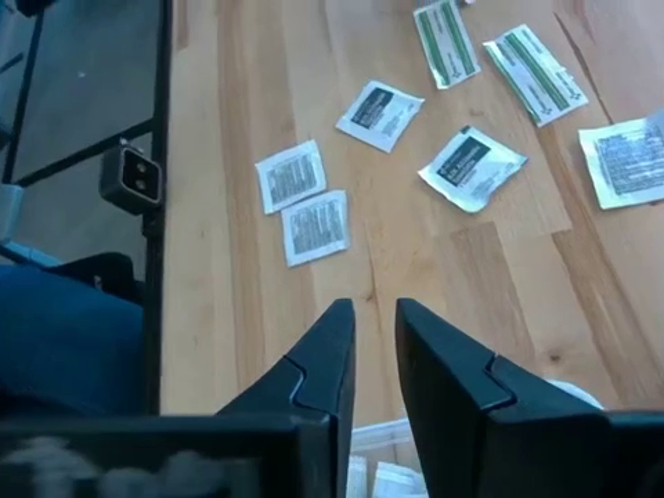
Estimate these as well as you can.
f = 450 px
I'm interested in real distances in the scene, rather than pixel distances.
**What's the distance between the spot at pixel column 614, row 251 and the spot at pixel column 484, row 230? No need to be exact.**
76 mm or so.

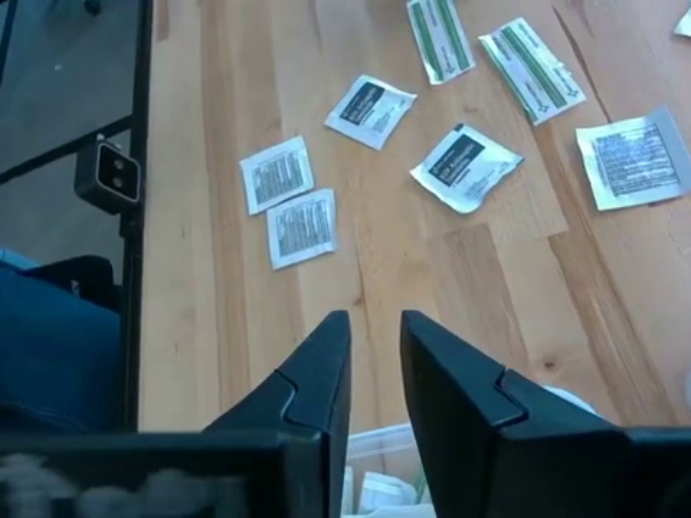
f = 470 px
**What's the distance between the spot at pixel column 30, row 62 and the spot at pixel column 390, row 100? No need to be exact.**
2519 mm or so.

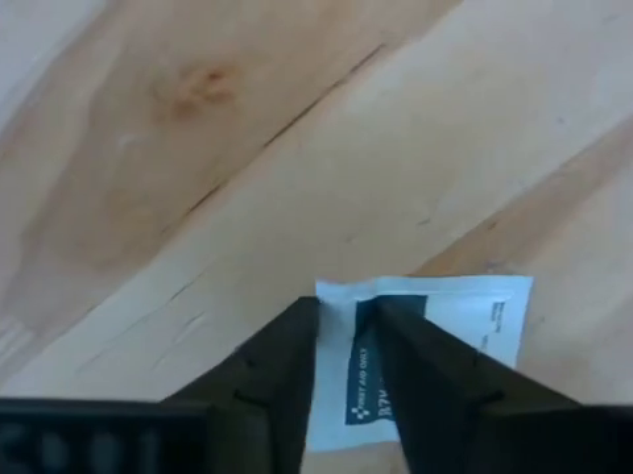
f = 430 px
**What's the distance between the spot at pixel column 231, row 212 and the spot at pixel column 567, row 220? No need to be exact.**
84 mm or so.

